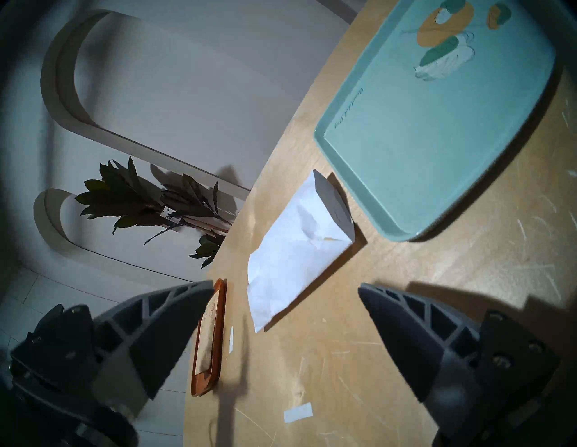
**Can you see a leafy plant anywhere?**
Yes, a leafy plant.

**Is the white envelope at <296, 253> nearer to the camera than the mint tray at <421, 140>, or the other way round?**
Between the mint tray at <421, 140> and the white envelope at <296, 253>, the lens is nearest to the mint tray.

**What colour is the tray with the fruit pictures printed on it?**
It is a pale blue-green.

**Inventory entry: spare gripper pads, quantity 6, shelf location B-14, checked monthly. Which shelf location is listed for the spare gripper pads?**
Shelf location B-14

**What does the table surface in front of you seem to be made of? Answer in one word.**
Wood

